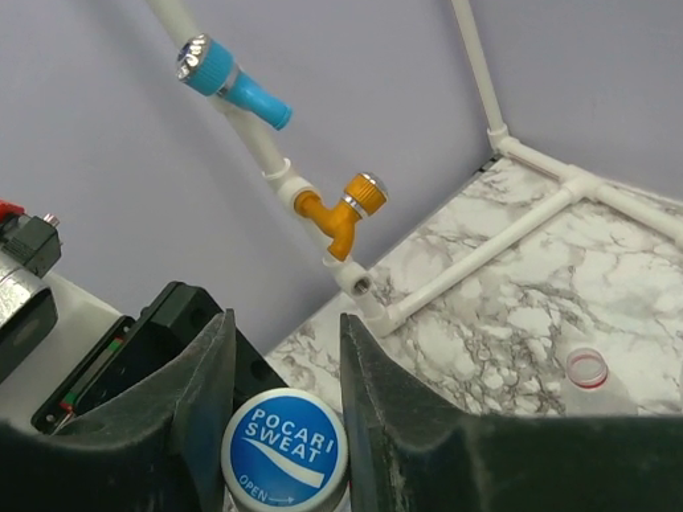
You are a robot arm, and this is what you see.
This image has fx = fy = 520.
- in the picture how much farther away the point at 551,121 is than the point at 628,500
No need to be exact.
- 77 cm
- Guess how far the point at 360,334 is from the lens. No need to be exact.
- 12 cm
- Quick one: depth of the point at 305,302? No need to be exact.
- 87 cm
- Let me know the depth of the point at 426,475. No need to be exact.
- 5 cm
